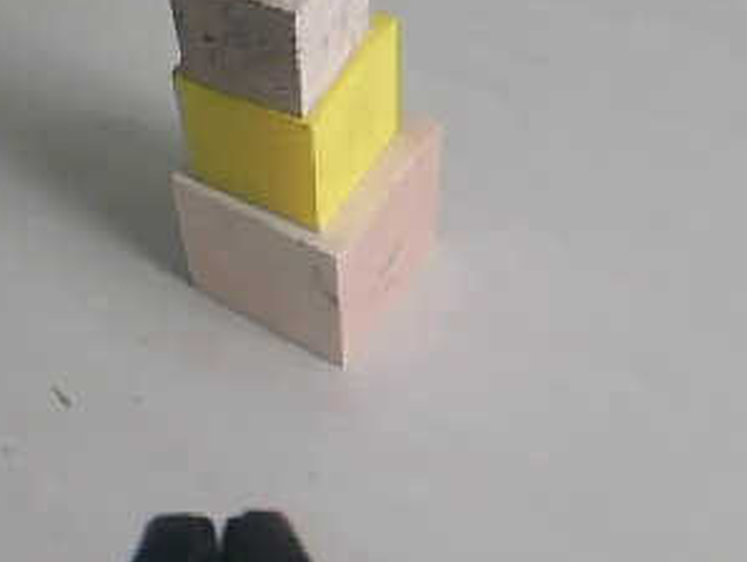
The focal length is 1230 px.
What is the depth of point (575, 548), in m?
0.46
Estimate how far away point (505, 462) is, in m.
0.49
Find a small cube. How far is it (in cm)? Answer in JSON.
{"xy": [317, 287], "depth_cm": 48.5}
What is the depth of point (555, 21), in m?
0.62
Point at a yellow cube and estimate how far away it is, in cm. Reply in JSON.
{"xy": [294, 166], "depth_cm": 44.3}
